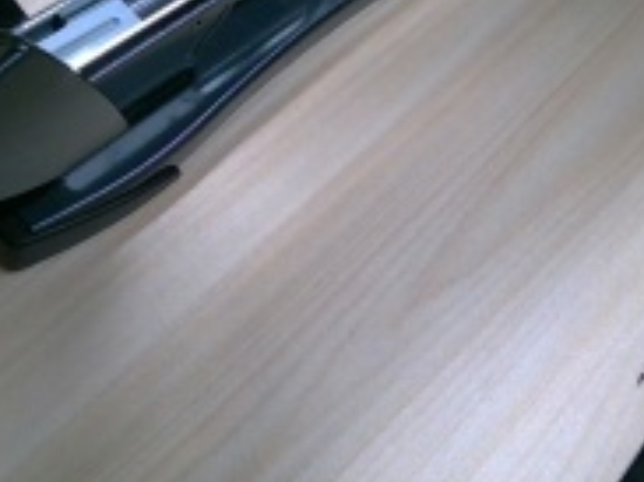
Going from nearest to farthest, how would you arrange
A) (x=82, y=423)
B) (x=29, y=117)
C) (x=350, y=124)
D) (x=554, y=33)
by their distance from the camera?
(x=29, y=117), (x=82, y=423), (x=350, y=124), (x=554, y=33)

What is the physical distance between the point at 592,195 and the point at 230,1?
12.5 centimetres

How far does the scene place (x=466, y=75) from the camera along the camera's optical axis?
243 mm

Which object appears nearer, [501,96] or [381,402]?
[381,402]

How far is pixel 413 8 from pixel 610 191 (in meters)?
0.083

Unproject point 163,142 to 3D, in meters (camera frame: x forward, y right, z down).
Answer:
(0.193, -0.041, -0.025)

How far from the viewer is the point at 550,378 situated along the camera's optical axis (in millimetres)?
213

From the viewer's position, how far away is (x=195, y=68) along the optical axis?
0.199 metres

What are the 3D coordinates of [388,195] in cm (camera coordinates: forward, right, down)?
(21.9, 1.8, -1.3)

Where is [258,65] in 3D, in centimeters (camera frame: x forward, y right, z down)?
(20.8, -1.8, -4.9)

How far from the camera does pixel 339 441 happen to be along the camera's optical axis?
190 mm

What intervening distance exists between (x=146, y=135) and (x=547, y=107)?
5.05 inches

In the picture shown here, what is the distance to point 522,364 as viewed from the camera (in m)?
0.212

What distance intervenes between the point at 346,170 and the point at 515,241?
0.052 m

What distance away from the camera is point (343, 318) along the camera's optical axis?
0.661ft

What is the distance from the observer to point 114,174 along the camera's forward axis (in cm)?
18.5

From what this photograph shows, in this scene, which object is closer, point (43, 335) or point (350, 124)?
point (43, 335)

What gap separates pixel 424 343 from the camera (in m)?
0.206

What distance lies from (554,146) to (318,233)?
0.084 metres

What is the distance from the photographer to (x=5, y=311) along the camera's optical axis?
0.580ft

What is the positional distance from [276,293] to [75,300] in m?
0.051

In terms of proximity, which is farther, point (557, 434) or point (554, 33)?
point (554, 33)

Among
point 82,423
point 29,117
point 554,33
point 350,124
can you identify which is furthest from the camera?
point 554,33
